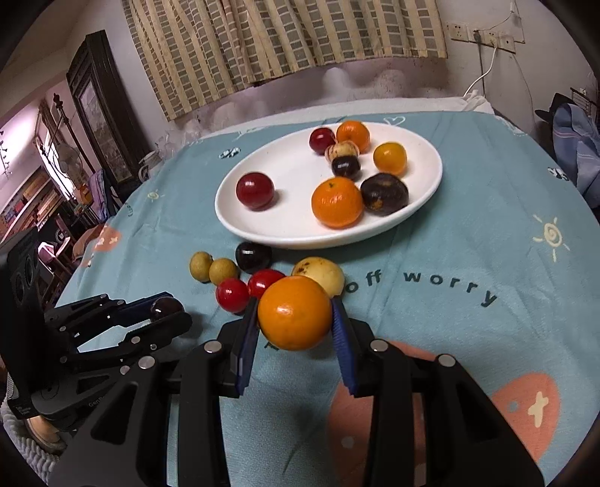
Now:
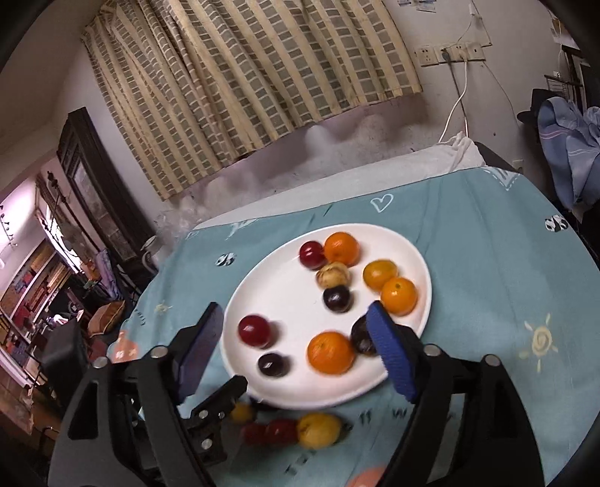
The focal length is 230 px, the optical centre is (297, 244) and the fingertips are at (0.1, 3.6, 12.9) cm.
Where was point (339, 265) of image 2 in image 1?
[351, 142]
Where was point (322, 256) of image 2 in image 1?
[333, 141]
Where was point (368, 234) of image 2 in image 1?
[380, 132]
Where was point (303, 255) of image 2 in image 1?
[314, 138]
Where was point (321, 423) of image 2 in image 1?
[324, 263]
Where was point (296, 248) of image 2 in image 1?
[307, 134]
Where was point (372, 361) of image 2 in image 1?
[382, 218]
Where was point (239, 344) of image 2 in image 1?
[236, 201]
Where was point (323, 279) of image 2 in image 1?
[333, 150]
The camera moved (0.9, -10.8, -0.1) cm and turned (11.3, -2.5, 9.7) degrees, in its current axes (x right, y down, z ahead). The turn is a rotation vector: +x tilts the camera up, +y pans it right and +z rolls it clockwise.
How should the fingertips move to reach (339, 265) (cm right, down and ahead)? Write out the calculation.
In image 1: (351, 142)
Lens distortion: too large to triangulate
Depth ≈ 27.2 cm
Right of the camera = (x - centre x) * depth / focal length = (339 - 297) * 27.2 / 230 = 5.0 cm
Down from the camera = (y - centre y) * depth / focal length = (265 - 244) * 27.2 / 230 = 2.5 cm
Offset = (right, down, depth) - fingertips = (5.0, 2.5, 27.2) - (0.1, 3.6, 12.9) = (4.9, -1.1, 14.3) cm
Would the fingertips close on that exact spot? no
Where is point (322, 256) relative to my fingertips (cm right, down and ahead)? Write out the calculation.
In image 1: (333, 141)
Lens distortion: too large to triangulate
Depth ≈ 31.5 cm
Right of the camera = (x - centre x) * depth / focal length = (322 - 297) * 31.5 / 230 = 3.4 cm
Down from the camera = (y - centre y) * depth / focal length = (256 - 244) * 31.5 / 230 = 1.6 cm
Offset = (right, down, depth) - fingertips = (3.4, 1.6, 31.5) - (0.1, 3.6, 12.9) = (3.3, -2.0, 18.6) cm
Would the fingertips close on that exact spot? no
